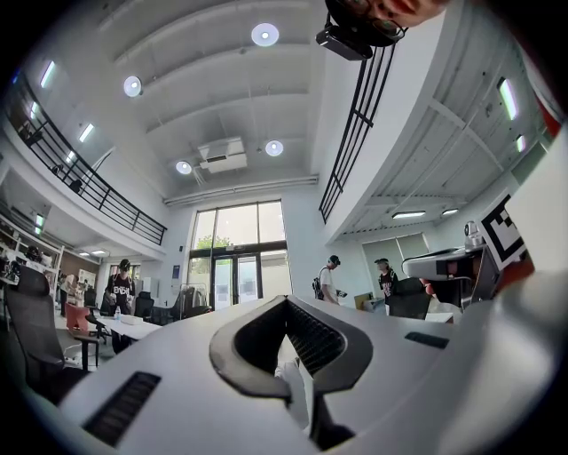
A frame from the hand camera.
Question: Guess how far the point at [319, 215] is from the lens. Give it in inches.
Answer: Looks like 186.5 inches.

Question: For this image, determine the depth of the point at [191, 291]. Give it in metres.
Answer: Around 3.401 metres.

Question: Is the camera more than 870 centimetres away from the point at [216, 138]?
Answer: no

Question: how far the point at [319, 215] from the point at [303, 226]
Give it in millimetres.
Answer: Approximately 712 millimetres.

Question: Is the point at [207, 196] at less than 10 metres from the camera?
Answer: yes

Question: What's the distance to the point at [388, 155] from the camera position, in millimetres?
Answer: Around 1352 millimetres.

